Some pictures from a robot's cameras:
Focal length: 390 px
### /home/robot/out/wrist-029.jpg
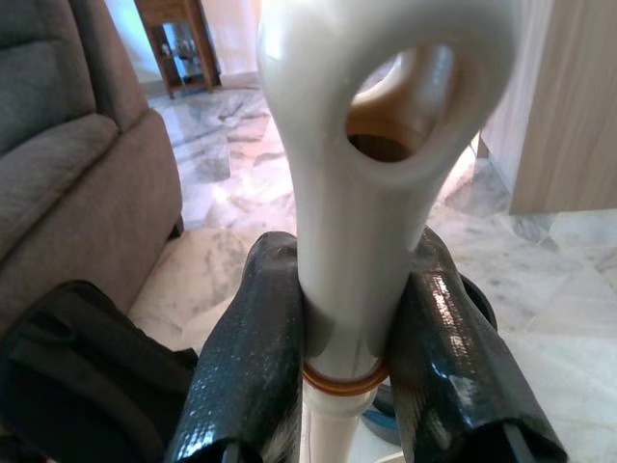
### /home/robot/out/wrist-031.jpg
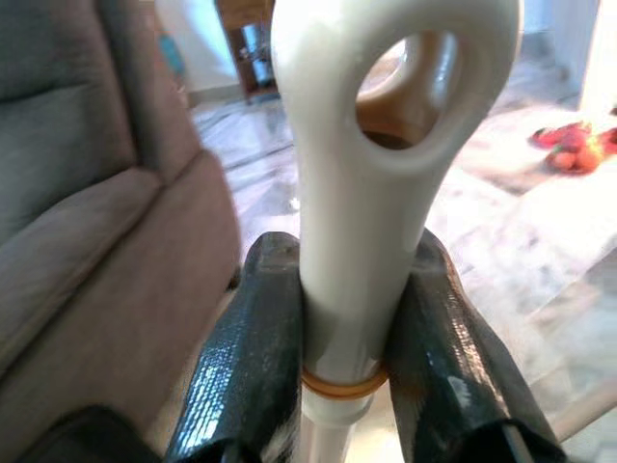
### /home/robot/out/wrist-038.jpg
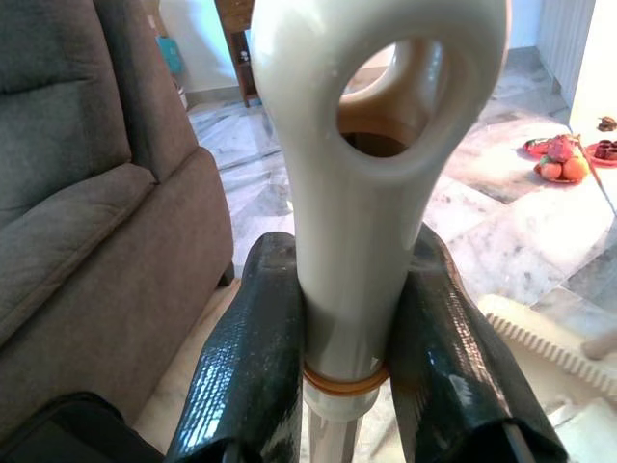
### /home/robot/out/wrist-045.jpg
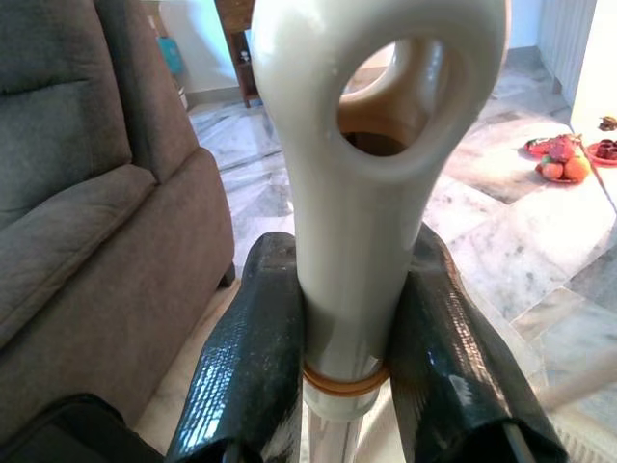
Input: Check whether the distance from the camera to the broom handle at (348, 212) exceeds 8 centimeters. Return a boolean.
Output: false
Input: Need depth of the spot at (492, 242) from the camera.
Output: Relative to the camera, the spot at (492, 242) sits at a depth of 119.9 centimeters.
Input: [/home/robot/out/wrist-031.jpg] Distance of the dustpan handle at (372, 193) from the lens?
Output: The dustpan handle at (372, 193) is at a depth of 5.9 centimeters.
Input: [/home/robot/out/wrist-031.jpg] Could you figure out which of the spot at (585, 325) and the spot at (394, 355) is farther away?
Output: Looking at the spot at (585, 325) and the spot at (394, 355), the one further back is the spot at (585, 325).
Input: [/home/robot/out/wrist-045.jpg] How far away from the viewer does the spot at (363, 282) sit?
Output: The photo places the spot at (363, 282) at a depth of 6.7 centimeters.
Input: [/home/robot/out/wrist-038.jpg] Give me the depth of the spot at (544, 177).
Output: Along the camera's viewing axis, the spot at (544, 177) is 137.6 centimeters out.
